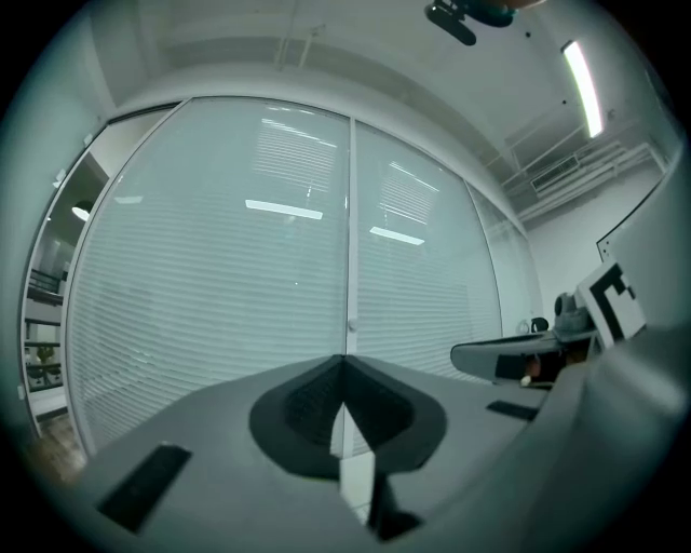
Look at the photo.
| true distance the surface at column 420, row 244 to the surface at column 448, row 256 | 0.187 meters |
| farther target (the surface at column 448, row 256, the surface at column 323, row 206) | the surface at column 448, row 256 |
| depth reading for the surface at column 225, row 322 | 0.339 meters |
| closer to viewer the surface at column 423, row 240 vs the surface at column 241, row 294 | the surface at column 241, row 294 |
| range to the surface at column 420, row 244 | 0.628 meters |
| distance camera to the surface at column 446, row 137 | 1.201 meters |
